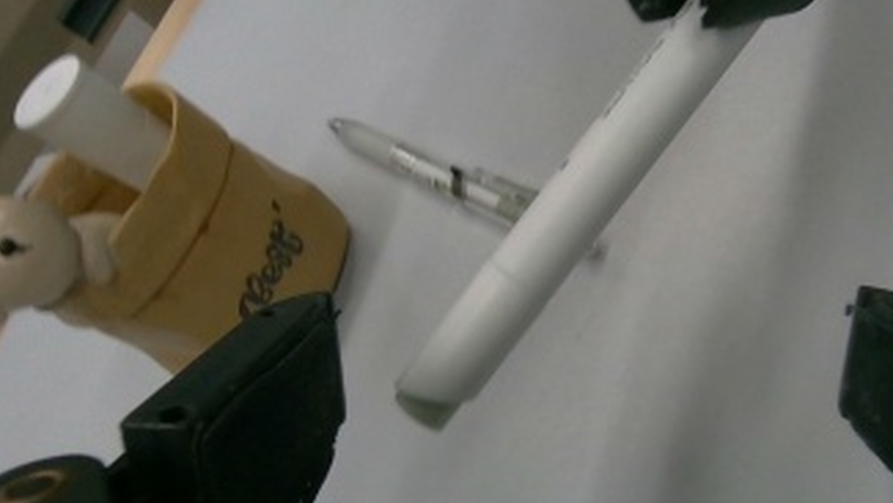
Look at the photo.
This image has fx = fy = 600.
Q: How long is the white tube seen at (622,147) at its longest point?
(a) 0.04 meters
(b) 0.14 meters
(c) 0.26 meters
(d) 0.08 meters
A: d
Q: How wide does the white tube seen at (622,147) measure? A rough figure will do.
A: 0.01 meters
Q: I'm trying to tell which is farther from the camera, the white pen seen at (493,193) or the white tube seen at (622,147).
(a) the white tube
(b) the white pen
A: b
